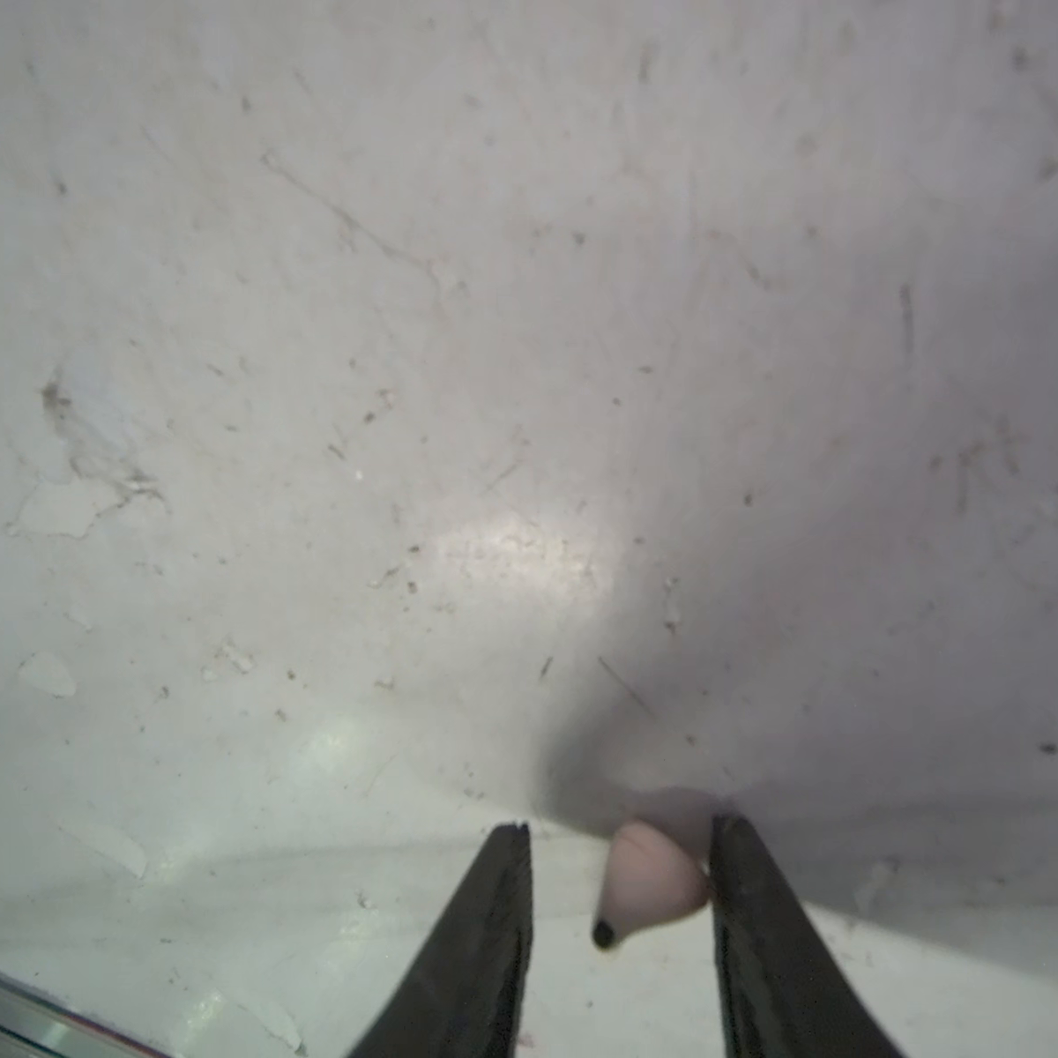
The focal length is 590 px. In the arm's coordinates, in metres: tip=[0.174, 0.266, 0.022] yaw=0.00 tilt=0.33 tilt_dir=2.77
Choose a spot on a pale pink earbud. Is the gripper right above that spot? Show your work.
Pale pink earbud: pixel (651, 879)
Going straight down, the gripper lands at: (616, 828)
Gap right in the picture ≈ 0.007 m
Gap up in the picture ≈ -0.004 m
Picture right, in the arm's axes = (cos(yaw), sin(yaw)) = (cos(0.00), sin(0.00)) = (1.000, 0.000)
Picture up, in the arm's axes = (-sin(yaw), cos(yaw)) = (0.000, 1.000)
Move = gap right · picture right + gap up · picture up = 0.007 · (1.000, 0.000) + (-0.004) · (0.000, 1.000) = (0.007, -0.004) m
Target = tip + move = (0.174, 0.266) + (0.007, -0.004) = (0.181, 0.262) m
Distance to move = √(0.007² + (-0.004)²) = 0.008 m
Lined up (within 0.02 m)? 0.008 < 0.02, so yes
